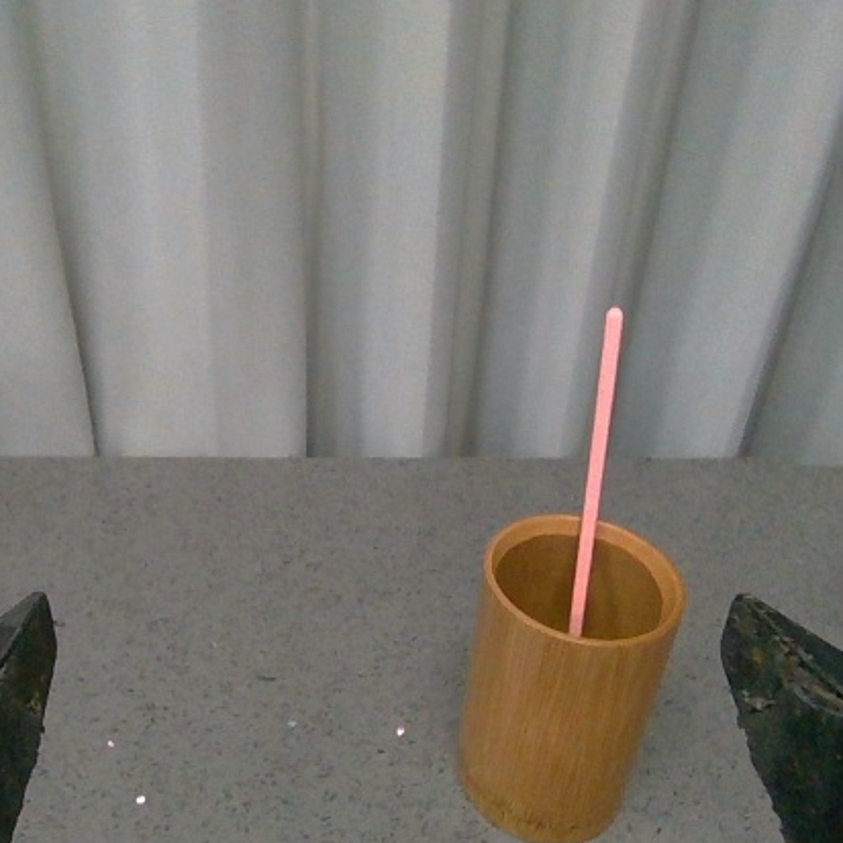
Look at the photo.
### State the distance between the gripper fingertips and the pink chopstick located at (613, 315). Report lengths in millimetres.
approx. 299 mm

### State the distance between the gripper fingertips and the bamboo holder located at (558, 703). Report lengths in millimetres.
approx. 258 mm

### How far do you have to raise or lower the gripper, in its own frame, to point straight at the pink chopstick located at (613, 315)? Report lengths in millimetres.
66 mm down

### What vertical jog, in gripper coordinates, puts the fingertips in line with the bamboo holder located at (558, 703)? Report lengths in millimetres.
187 mm down

